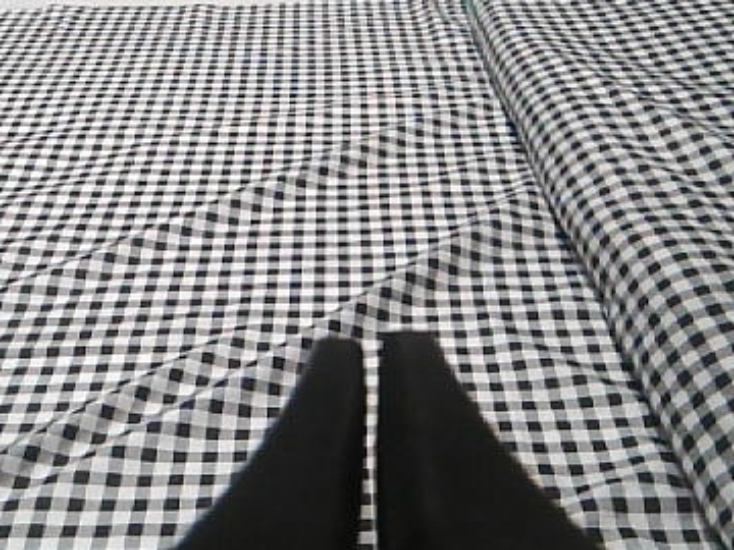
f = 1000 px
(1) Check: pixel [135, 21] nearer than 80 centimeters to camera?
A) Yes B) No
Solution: B)
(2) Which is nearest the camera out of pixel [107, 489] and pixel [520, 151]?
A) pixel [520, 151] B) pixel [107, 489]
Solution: B)
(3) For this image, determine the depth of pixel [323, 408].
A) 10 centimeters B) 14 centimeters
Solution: A)
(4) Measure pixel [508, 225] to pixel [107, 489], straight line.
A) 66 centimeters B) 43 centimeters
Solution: B)
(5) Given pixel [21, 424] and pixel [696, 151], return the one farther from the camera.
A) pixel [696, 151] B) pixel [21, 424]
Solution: A)
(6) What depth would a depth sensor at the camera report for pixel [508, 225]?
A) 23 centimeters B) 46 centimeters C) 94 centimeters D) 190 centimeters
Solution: C)
